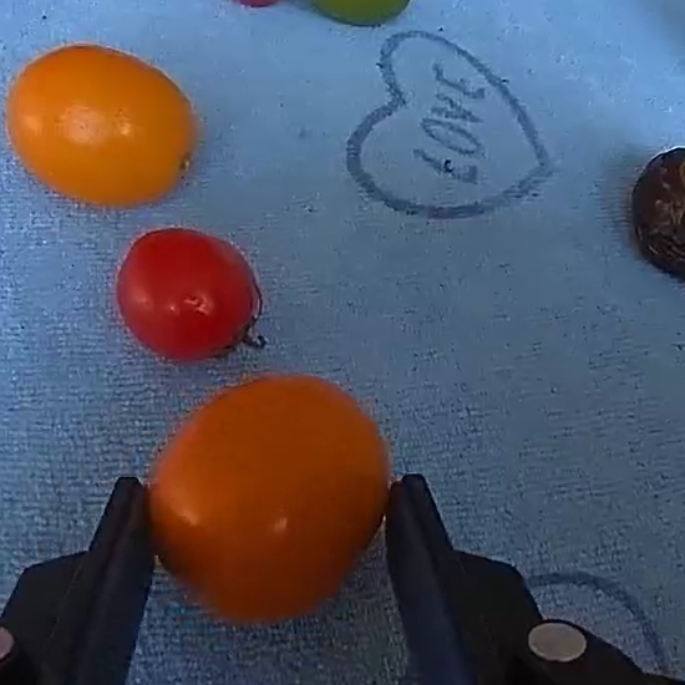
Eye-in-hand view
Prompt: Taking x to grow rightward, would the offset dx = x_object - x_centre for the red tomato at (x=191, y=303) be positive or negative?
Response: negative

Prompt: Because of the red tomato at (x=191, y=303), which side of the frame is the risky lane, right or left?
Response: left

